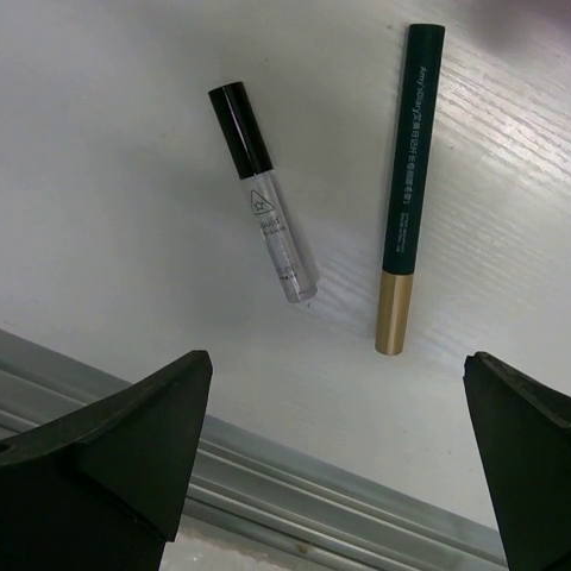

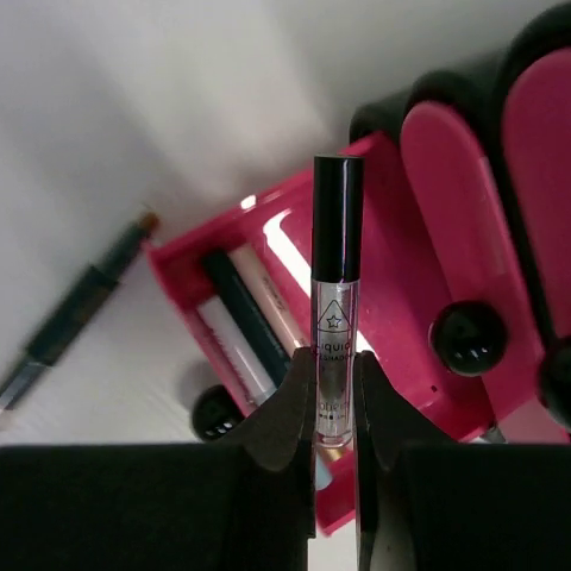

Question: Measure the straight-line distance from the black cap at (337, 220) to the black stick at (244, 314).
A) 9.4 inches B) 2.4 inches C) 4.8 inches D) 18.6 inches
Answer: C

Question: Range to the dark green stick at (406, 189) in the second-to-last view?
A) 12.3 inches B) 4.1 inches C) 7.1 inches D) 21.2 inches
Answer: C

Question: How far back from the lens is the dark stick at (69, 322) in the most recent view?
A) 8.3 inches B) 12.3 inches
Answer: A

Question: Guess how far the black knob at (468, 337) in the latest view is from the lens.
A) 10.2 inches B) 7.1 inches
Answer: B

